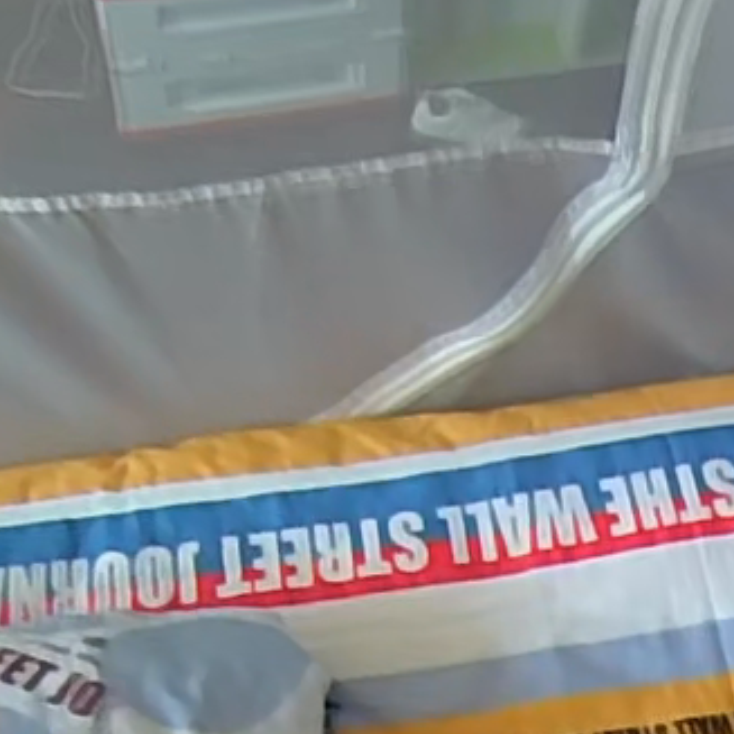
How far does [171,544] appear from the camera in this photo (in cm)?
72.2

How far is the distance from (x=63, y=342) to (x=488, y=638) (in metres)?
0.278

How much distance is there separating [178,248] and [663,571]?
0.316 metres

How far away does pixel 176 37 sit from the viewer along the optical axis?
5.000 ft

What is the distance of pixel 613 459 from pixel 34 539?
0.329 m

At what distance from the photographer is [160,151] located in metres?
1.638

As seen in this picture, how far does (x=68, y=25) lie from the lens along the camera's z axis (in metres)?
1.622

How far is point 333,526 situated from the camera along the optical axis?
28.53 inches

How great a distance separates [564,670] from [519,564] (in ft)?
0.202

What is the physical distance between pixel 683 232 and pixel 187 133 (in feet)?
3.243

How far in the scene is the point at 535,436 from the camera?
29.76 inches

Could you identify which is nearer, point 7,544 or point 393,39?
point 7,544

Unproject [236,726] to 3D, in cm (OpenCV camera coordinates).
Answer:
(-5.6, 15.6, 57.0)

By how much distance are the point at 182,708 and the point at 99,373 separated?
223mm

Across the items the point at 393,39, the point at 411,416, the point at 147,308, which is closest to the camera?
the point at 147,308

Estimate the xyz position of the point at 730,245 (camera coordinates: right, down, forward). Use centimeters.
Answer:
(21.5, -7.2, 74.5)

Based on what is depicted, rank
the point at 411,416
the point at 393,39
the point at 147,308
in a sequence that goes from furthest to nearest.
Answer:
the point at 393,39
the point at 411,416
the point at 147,308

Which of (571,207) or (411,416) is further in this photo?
(411,416)

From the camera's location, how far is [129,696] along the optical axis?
56.1 centimetres

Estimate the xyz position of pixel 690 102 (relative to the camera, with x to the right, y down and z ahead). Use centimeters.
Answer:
(16.6, -13.6, 64.6)

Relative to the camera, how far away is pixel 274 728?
581 mm

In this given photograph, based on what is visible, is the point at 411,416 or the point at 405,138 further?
the point at 405,138

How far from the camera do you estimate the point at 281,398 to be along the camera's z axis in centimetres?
76.6
